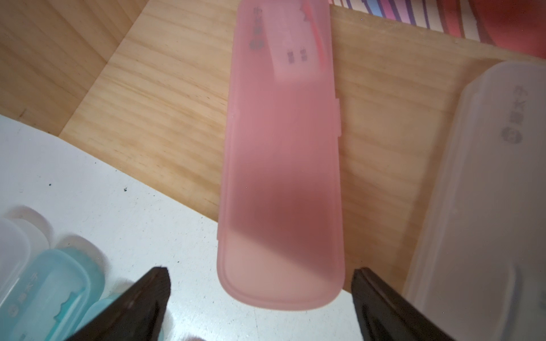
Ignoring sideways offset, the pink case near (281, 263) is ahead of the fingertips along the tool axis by 1.4 cm.
